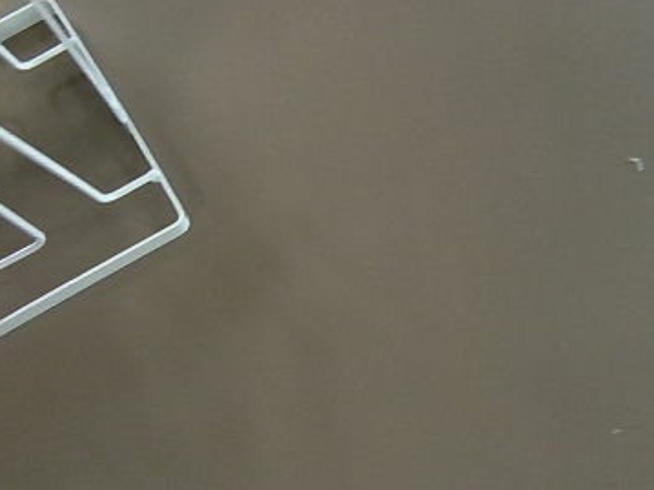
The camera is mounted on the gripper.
lens-to-surface at [538, 281] distance (m):
0.390
the surface at [248, 367] depth from viewpoint (m):
0.390
the surface at [106, 155] depth (m):
0.430
the surface at [39, 243] range from camera (m):
0.413
range to the surface at [42, 361] (m):
0.399
